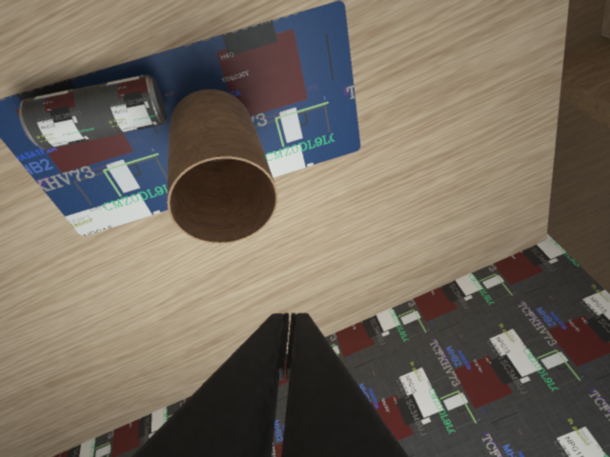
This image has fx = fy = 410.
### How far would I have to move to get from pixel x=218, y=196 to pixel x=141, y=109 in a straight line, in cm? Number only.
12.6

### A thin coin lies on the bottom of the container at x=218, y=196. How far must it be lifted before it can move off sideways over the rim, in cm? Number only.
15.5

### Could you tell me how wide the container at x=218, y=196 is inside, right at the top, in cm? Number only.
10.1

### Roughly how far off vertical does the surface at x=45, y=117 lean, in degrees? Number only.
57

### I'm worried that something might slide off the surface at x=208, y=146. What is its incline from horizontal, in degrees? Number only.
90

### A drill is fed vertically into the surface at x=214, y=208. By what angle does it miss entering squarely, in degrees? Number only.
90

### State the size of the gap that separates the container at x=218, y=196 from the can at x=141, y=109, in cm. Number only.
0.7

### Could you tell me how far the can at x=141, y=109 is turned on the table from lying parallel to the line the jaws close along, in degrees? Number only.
4

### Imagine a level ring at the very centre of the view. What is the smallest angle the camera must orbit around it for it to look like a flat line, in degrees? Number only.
46

